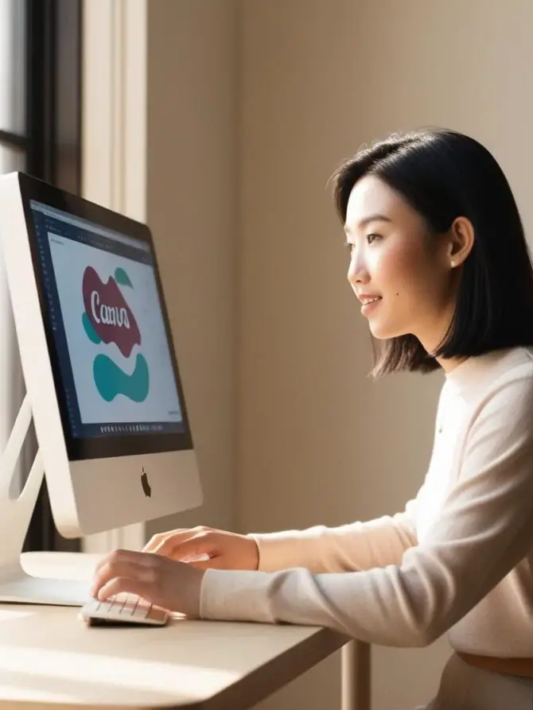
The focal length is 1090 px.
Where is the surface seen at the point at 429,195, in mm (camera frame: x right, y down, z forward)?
(190, -186, 1268)

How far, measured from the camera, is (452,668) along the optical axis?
1207mm

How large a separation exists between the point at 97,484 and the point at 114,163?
980 millimetres

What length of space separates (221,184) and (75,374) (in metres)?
1.26

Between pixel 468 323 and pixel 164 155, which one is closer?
pixel 468 323

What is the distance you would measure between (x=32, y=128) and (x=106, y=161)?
148 mm

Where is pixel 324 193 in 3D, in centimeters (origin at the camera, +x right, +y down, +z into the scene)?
(13, -35, 240)

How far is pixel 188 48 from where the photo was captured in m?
2.23

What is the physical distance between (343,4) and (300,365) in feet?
2.63

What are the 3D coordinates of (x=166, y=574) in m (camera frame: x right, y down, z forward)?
(-0.10, 0.21, 1.06)

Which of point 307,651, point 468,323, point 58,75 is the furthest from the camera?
point 58,75

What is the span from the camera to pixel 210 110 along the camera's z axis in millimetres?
2335

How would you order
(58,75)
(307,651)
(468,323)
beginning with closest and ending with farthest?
(307,651), (468,323), (58,75)

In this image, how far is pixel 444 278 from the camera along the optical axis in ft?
4.23

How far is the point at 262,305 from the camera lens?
2437 millimetres

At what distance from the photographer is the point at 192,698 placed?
79 cm

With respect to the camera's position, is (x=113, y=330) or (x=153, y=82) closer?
(x=113, y=330)

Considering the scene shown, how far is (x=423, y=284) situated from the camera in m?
1.29

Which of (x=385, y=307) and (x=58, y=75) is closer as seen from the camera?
(x=385, y=307)

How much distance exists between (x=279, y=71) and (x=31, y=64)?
636mm

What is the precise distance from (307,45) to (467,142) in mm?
1251

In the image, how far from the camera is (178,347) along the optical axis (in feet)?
7.15

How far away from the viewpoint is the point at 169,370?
150 centimetres
